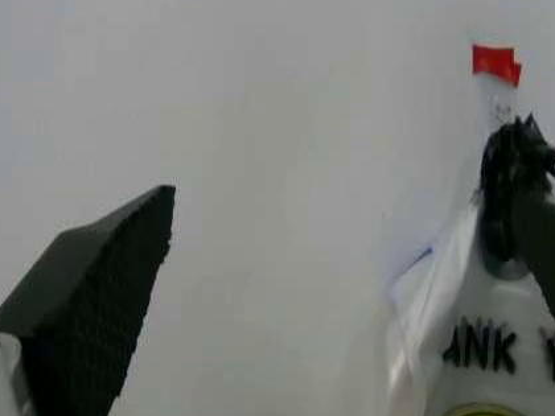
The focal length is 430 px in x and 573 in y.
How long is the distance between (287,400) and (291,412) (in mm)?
11

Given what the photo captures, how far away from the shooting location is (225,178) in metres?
0.465

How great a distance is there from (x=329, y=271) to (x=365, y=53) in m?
0.185

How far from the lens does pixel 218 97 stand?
46.3 cm

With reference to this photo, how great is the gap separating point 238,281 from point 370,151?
0.590 feet

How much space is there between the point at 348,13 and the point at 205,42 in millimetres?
157

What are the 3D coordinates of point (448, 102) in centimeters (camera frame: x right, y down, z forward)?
(19.4, -8.9, 47.2)

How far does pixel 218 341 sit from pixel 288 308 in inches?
3.13

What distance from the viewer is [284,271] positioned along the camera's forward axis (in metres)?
0.468

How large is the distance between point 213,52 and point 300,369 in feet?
0.897

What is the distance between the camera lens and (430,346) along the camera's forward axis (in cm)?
39.1

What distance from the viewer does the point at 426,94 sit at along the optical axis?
47.1cm

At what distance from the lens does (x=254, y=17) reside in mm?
462

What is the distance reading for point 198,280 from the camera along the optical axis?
46.5 centimetres

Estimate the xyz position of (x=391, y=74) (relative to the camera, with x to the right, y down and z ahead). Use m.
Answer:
(0.128, -0.111, 0.469)

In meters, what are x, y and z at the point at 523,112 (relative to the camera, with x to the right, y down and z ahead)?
(0.285, -0.082, 0.475)

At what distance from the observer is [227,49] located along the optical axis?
0.462m

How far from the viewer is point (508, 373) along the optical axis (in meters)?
0.452
